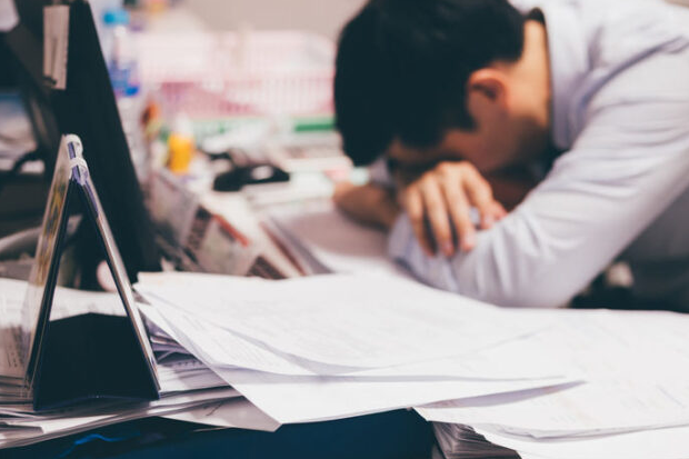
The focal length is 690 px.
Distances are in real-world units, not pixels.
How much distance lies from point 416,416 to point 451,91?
1.71ft

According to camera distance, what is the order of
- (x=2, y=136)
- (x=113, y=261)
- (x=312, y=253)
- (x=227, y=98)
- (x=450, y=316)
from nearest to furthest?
(x=113, y=261) → (x=450, y=316) → (x=312, y=253) → (x=2, y=136) → (x=227, y=98)

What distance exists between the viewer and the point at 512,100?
0.99m

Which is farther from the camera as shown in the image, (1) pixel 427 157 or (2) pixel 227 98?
(2) pixel 227 98

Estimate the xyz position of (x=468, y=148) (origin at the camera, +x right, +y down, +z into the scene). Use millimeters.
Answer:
(184, -120, 1022)

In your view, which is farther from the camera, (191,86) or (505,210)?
(191,86)

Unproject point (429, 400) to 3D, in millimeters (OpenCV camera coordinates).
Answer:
(69, 139, 560)

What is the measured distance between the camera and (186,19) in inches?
96.3

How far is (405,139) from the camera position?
101 cm

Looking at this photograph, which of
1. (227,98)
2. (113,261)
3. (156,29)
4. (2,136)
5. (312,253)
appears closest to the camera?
(113,261)

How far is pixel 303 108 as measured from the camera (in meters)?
1.62

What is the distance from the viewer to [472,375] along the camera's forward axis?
60 cm

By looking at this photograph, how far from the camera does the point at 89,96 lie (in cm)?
67

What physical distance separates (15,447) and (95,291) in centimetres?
28

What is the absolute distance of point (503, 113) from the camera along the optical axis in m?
0.99

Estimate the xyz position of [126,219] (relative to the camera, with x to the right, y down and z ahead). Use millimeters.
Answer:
(-227, -10, 721)

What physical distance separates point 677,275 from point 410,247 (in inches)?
17.6

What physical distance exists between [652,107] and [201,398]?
0.62 metres

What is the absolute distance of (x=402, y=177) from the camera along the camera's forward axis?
1.11 m

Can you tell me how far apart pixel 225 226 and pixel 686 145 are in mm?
582

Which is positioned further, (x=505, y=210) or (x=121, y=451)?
(x=505, y=210)

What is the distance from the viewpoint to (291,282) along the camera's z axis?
0.79 meters

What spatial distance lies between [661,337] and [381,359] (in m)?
0.33
